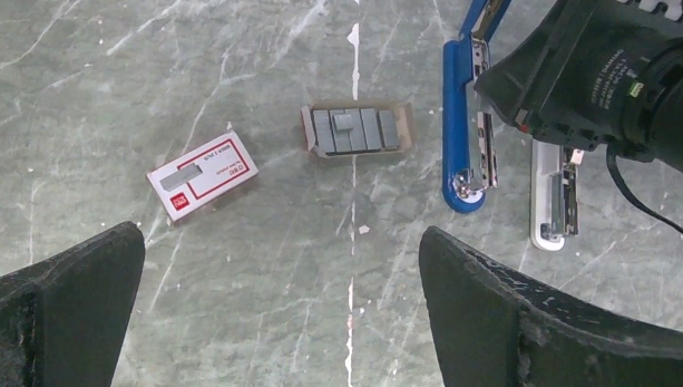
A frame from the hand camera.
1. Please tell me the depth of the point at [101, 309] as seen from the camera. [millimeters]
The camera is 114 millimeters from the point at [101, 309].
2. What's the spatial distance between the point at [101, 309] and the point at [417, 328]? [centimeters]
Around 29.5 centimeters.
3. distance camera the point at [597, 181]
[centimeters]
About 46.9 centimeters from the camera.
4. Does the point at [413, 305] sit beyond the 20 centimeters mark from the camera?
Yes.
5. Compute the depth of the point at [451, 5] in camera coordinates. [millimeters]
The point at [451, 5] sits about 452 millimeters away.
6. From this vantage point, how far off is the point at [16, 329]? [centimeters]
7.8 centimeters or so.
